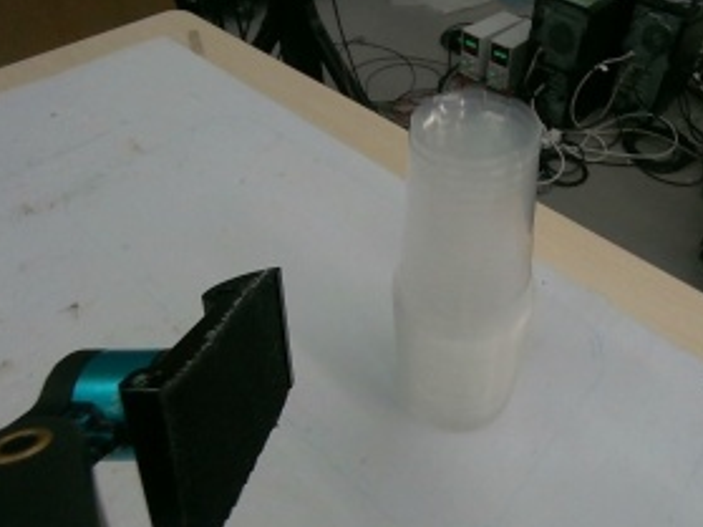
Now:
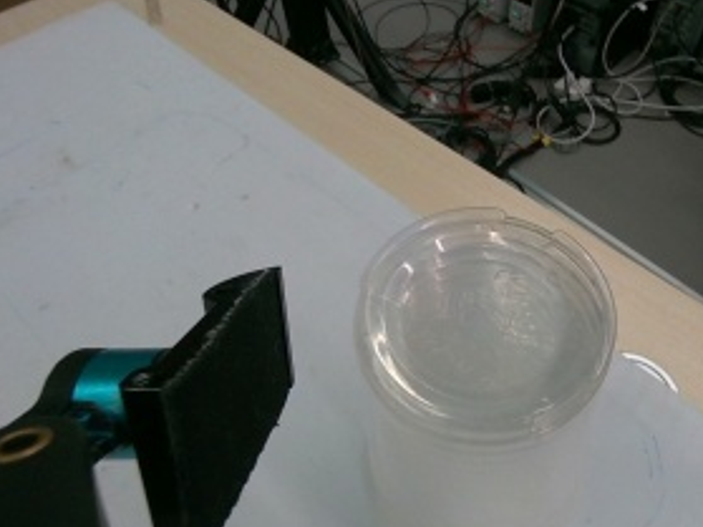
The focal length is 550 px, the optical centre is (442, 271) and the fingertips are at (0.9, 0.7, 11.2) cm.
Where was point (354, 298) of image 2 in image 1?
[372, 250]
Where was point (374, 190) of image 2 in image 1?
[383, 172]
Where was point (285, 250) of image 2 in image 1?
[316, 212]
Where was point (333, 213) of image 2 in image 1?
[352, 187]
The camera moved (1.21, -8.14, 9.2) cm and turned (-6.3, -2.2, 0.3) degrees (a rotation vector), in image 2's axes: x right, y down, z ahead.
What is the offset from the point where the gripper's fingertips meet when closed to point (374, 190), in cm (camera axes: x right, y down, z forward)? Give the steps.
Same point in image 1: (383, 172)
Lens distortion: small
Without the rotation = (383, 172) rotated by (6.3, 2.2, -0.3) degrees = (402, 109)
Shift in y = 109 - 190 = -81 px
Pixels from centre = 109 - 271 = -162 px
Depth = (focal length · move down - pixels from centre · move ahead) / shift = (550 · (-8.14) - (-162) · 9.2) / (-81) = (-4477 - (-1490.4)) / (-81) = -2986.6 / (-81) = 36.9 cm
Right of the camera = (x - centre x) · depth / focal length = (374 - 442) · 36.9 / 550 = -4.6 cm
Down from the camera = (y - centre y) · depth / focal length = (190 - 271) · 36.9 / 550 = -5.4 cm
Offset = (right, down, depth) - fingertips = (-4.6, -5.4, 36.9) - (0.9, 0.7, 11.2) = (-5.5, -6.1, 25.7) cm
Between the fingers? no
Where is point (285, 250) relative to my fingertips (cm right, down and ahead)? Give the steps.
Same point in image 1: (316, 212)
Lens distortion: small
Without the rotation = (316, 212) rotated by (6.3, 2.2, -0.3) degrees = (336, 151)
Shift in y = 151 - 250 = -99 px
Pixels from centre = 151 - 271 = -120 px
Depth = (focal length · move down - pixels from centre · move ahead) / shift = (550 · (-8.14) - (-120) · 9.2) / (-99) = (-4477 - (-1104)) / (-99) = -3373 / (-99) = 34.1 cm
Right of the camera = (x - centre x) · depth / focal length = (285 - 442) · 34.1 / 550 = -9.7 cm
Down from the camera = (y - centre y) · depth / focal length = (250 - 271) · 34.1 / 550 = -1.3 cm
Offset = (right, down, depth) - fingertips = (-9.7, -1.3, 34.1) - (0.9, 0.7, 11.2) = (-10.6, -2.0, 22.9) cm
Between the fingers? no
